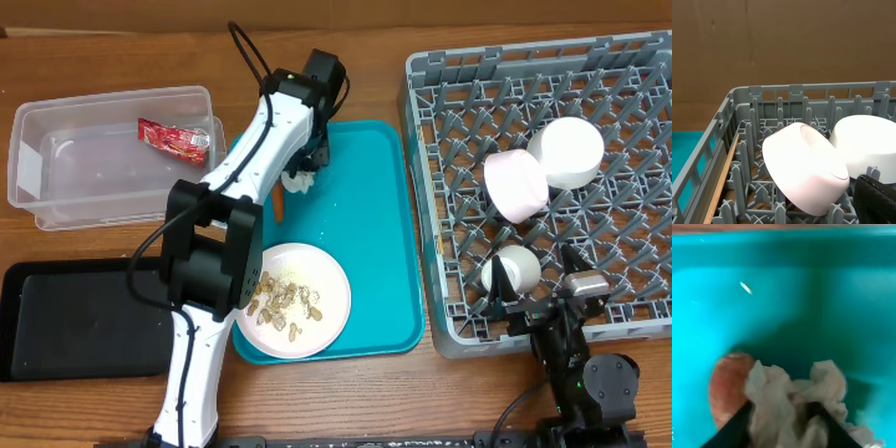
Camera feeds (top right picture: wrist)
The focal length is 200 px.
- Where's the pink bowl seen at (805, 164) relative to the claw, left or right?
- right
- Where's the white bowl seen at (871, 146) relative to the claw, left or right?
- right
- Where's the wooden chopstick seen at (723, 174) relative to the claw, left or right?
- left
